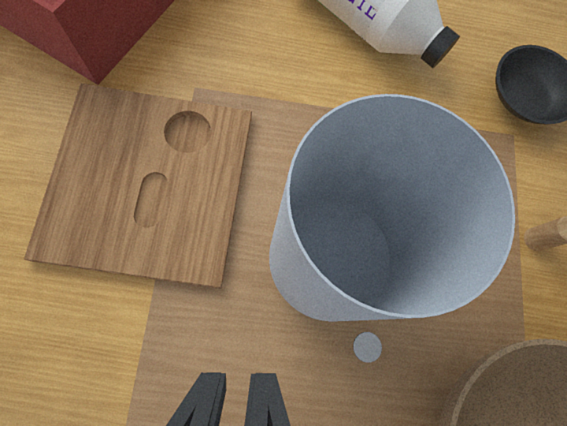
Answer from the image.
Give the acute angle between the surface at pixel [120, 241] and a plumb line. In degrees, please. 90
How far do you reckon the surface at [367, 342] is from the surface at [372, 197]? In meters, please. 0.10
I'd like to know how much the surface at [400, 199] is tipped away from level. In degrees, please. 90
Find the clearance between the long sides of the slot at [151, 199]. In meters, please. 0.02
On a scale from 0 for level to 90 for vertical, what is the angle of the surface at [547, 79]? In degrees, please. 43
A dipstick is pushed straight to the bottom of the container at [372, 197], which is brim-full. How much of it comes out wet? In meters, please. 0.14
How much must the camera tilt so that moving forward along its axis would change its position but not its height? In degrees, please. 73
